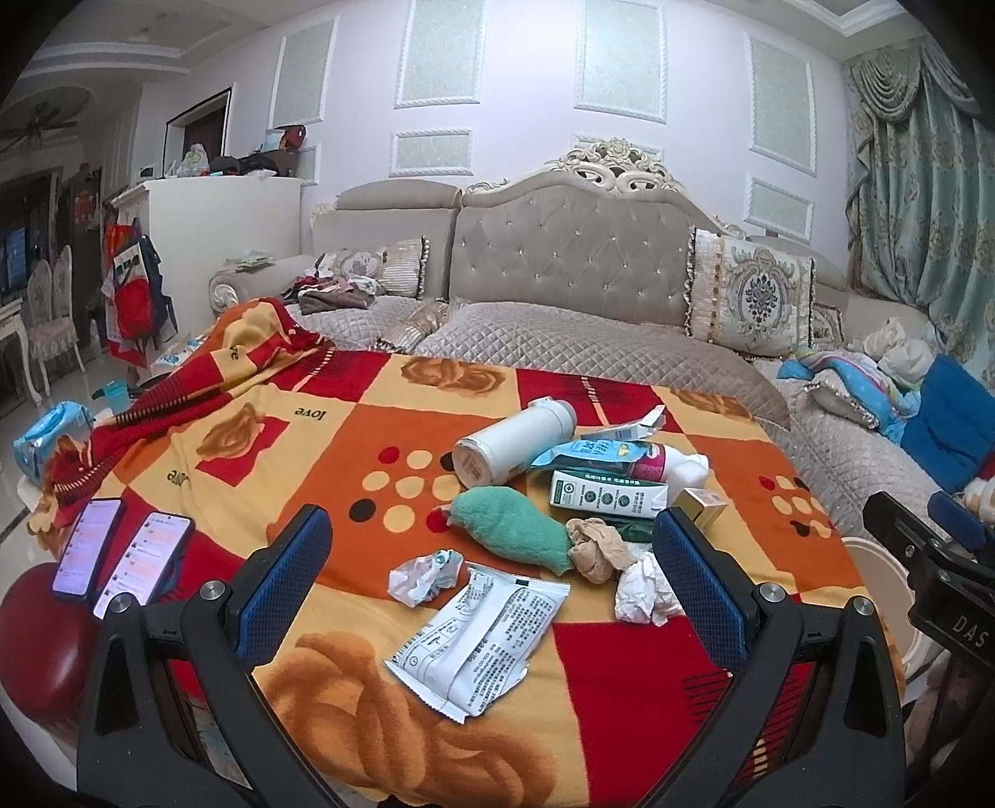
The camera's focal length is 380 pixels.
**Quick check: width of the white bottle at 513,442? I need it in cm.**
I'd put it at 6 centimetres.

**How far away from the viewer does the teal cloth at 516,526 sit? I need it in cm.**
32 centimetres, roughly.

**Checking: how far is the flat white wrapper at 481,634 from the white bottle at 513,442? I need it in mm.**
~218 millimetres

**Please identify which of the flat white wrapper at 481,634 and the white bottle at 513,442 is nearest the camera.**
It's the flat white wrapper.

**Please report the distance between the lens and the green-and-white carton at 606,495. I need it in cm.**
The green-and-white carton at 606,495 sits about 35 centimetres away.

